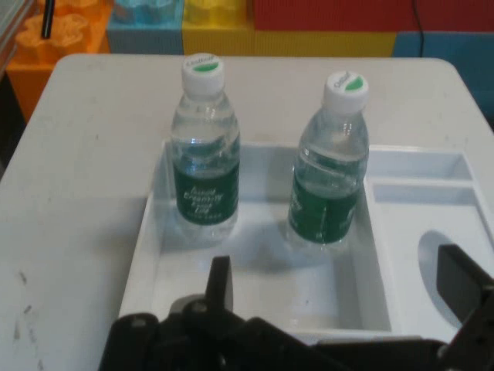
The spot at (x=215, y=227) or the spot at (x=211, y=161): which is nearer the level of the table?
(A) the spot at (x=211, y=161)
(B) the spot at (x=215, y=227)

(B) the spot at (x=215, y=227)

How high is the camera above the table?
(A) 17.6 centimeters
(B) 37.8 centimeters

(B) 37.8 centimeters

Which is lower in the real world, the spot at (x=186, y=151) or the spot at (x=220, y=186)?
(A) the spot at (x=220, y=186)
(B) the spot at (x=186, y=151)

(A) the spot at (x=220, y=186)

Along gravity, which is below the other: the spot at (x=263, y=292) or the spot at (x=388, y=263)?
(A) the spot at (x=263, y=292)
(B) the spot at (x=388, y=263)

(A) the spot at (x=263, y=292)

